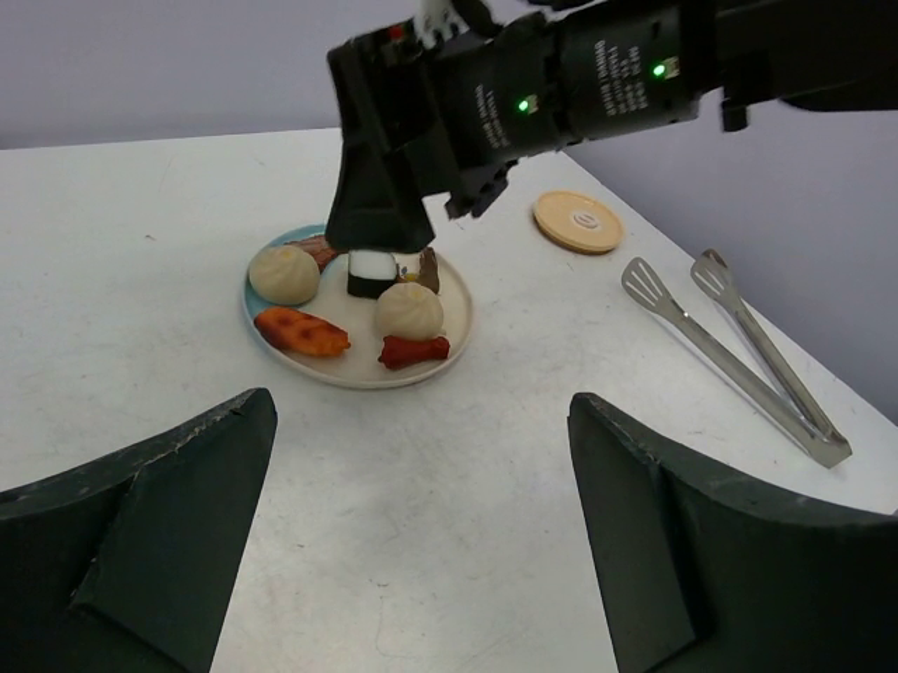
Passing an item from the spot of the lid to the spot of the white dumpling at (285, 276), which image direction does it move: left or right? Answer in JSON.
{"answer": "left"}
If this photo were cropped to just its right half, would most of the white dumpling survive the crop? Answer in JSON.
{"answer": "no"}
